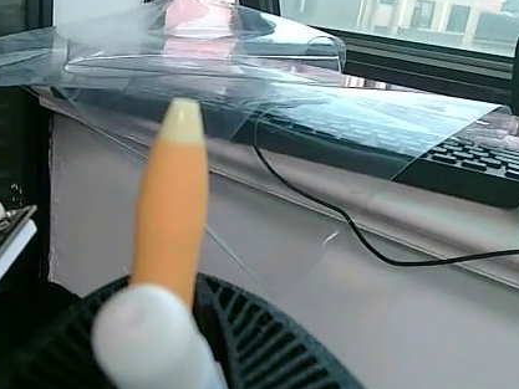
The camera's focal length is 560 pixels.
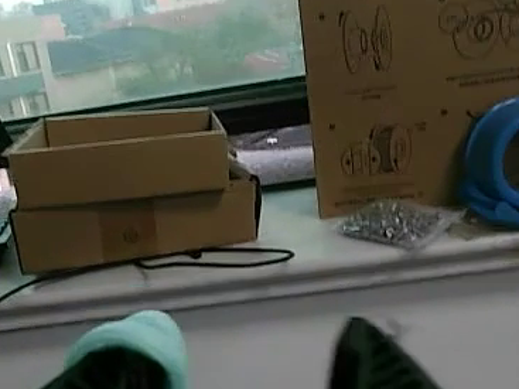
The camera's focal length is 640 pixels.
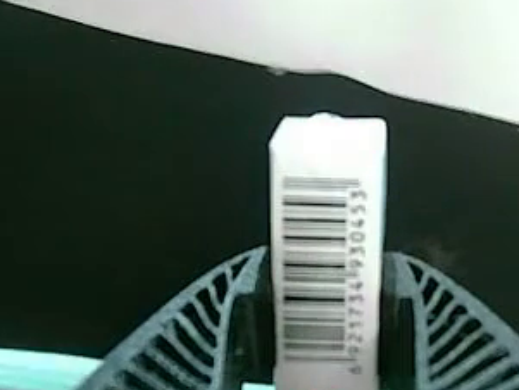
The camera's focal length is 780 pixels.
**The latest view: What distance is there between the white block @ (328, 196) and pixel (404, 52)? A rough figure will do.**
About 0.42 meters.

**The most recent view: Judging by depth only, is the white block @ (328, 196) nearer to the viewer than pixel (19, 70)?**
yes

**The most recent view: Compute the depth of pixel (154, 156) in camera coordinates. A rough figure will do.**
0.56 meters or so.

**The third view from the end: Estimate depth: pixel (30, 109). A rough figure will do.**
The camera is 0.72 meters from pixel (30, 109).

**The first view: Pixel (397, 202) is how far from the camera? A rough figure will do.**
Depth: 0.44 meters.

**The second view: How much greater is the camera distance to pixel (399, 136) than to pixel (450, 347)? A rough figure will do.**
I'd say 0.10 meters.

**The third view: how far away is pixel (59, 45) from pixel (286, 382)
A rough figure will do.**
It comes to 0.60 meters.

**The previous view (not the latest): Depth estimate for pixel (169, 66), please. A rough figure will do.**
Estimated at 0.91 meters.

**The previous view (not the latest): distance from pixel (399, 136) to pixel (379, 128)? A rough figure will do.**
roughly 0.02 meters

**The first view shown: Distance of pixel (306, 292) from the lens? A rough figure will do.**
Roughly 0.50 meters from the viewpoint.

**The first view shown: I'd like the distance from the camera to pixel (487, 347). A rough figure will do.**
I'd estimate 0.43 meters.

